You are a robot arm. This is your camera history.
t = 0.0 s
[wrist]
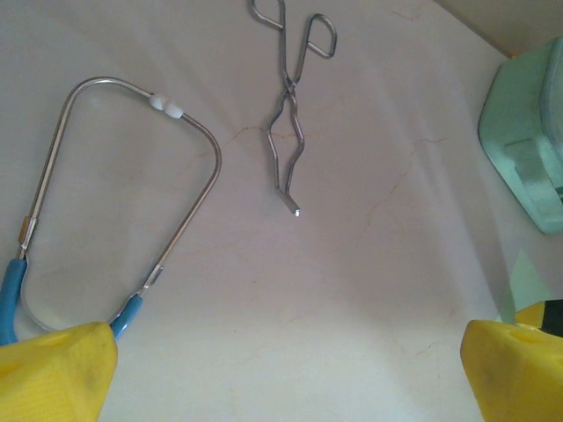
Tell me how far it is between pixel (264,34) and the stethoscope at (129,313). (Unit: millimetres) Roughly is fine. around 264 millimeters
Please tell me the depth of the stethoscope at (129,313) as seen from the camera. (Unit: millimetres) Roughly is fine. around 219 millimeters
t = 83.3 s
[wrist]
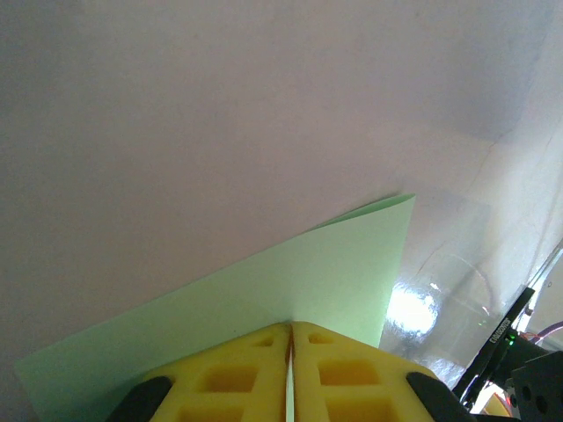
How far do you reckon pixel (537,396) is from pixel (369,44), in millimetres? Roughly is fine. around 156 millimeters
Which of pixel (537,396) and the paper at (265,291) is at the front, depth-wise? the paper at (265,291)
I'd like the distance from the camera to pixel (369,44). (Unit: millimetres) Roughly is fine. around 73 millimeters
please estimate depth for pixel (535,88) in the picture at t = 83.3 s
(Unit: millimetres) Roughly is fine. around 156 millimeters
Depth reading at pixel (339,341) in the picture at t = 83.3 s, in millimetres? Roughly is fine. around 77 millimeters
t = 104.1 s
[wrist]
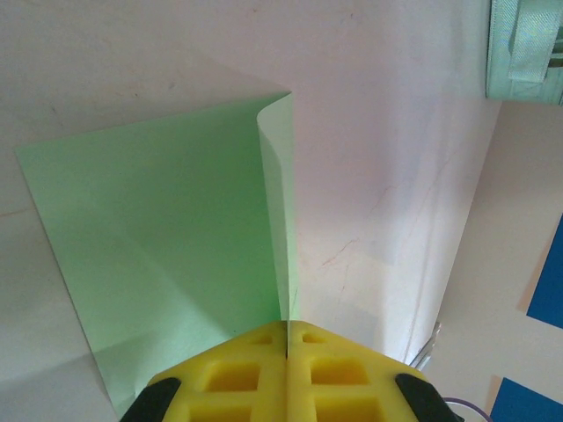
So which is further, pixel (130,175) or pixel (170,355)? pixel (170,355)
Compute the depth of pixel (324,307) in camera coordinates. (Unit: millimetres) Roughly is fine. around 225 millimeters
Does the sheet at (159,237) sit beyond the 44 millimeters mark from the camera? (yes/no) yes
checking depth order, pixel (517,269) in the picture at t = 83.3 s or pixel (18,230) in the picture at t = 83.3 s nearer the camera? pixel (18,230) in the picture at t = 83.3 s
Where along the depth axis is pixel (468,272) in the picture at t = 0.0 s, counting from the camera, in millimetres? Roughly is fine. around 438 millimeters
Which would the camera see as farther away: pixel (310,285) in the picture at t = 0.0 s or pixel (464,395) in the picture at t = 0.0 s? pixel (464,395) in the picture at t = 0.0 s
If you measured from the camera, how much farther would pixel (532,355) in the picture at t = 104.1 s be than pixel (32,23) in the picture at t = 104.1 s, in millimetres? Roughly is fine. around 523 millimeters
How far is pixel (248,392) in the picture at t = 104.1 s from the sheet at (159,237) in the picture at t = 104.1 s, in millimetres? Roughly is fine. around 65 millimeters
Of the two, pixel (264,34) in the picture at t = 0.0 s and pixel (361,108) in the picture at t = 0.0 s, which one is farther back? pixel (361,108) in the picture at t = 0.0 s
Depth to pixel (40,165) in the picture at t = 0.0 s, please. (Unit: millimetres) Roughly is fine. around 211 millimeters
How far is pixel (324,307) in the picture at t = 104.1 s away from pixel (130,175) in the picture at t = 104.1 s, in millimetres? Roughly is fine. around 163 millimeters
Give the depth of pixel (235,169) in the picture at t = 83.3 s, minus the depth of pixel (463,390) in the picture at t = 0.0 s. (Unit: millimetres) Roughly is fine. -335 millimeters
